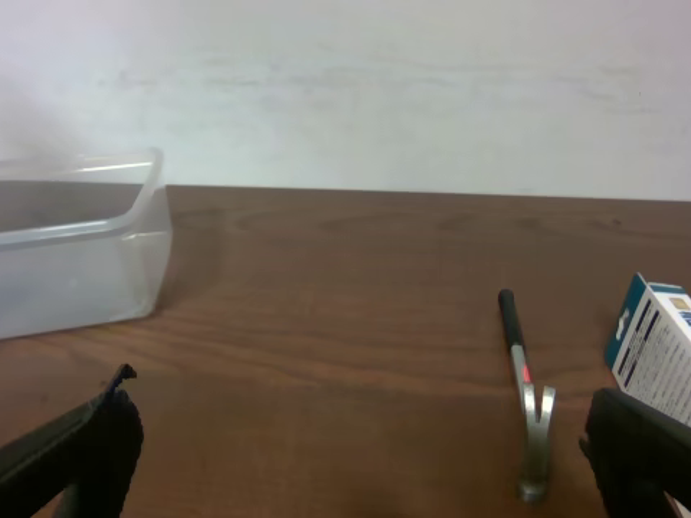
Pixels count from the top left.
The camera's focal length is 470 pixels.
Input: depth from camera for the surface at (301, 351)
Measure in centimetres. Just the number.
Output: 36.2
Input: Give me the range from the camera to the surface at (372, 120). Measure in centimetres. Just the number.
Output: 57.9
Input: Judging from the image, how far is the surface at (661, 317) from the surface at (372, 120)? Measure in centimetres. Just the number.
Output: 40.3
Input: Determine whether the surface at (16, 59) is located at a distance greater than 40 centimeters from the camera.
Output: yep
Input: Taking depth into account, what's the distance between the surface at (613, 140) and the surface at (651, 220)? Measure in centimetres. Just the number.
Output: 10.4
